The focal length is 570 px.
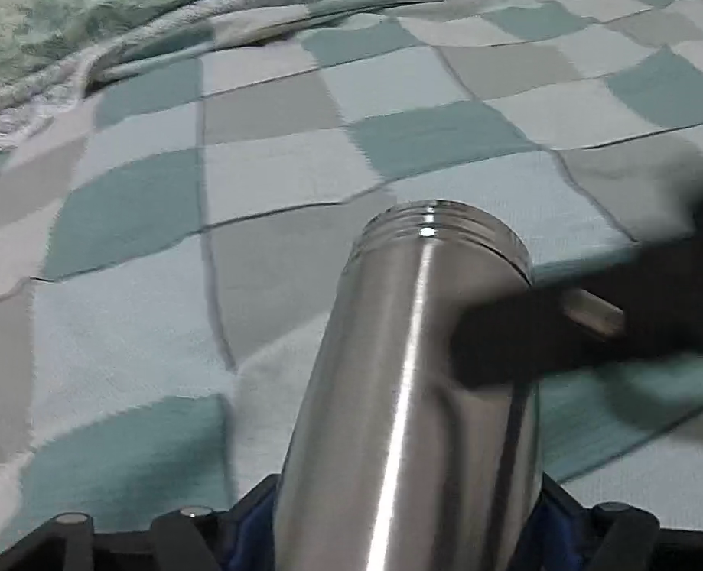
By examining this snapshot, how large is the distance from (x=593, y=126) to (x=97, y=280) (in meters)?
0.310

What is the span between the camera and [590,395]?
0.187 meters

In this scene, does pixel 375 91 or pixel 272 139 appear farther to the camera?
pixel 375 91

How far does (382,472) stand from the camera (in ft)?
0.331

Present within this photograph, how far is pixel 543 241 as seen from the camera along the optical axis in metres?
0.255

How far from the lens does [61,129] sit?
462 mm

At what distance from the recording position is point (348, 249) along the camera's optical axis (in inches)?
10.45

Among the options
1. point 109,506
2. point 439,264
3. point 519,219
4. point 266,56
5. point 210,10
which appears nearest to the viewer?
point 439,264

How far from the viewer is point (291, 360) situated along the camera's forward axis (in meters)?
0.209

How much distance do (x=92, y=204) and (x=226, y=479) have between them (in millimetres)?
234

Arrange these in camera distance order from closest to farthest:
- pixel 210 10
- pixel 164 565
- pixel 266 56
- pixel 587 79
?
pixel 164 565 < pixel 587 79 < pixel 266 56 < pixel 210 10

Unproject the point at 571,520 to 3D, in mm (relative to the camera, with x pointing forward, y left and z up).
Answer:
(100, -43, -46)

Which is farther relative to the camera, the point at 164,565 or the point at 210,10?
the point at 210,10

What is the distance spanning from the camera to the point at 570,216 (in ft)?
0.880

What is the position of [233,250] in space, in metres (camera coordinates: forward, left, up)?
(0.276, 0.058, 0.018)

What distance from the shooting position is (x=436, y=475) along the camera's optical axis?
10.0cm

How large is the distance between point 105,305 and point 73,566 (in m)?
0.201

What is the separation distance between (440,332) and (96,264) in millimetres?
229

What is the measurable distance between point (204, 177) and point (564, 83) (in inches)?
10.64

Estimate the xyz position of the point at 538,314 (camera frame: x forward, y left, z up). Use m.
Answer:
(0.087, -0.029, -0.004)

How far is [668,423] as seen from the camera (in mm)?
172

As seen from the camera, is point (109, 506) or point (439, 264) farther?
point (109, 506)

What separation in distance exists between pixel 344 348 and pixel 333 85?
34.5 cm
